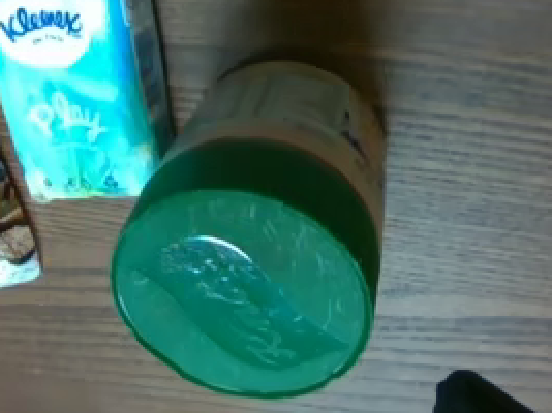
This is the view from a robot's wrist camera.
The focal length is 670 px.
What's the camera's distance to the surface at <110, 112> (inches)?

Its depth is about 8.2 inches.

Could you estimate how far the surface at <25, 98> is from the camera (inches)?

About 8.2 inches from the camera.

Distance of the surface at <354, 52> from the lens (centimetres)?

Roughly 21.3 centimetres.

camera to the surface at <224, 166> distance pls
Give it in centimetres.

It's about 15.6 centimetres away.

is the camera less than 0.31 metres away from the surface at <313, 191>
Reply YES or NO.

YES

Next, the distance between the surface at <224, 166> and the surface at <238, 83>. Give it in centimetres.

They're about 5.4 centimetres apart.

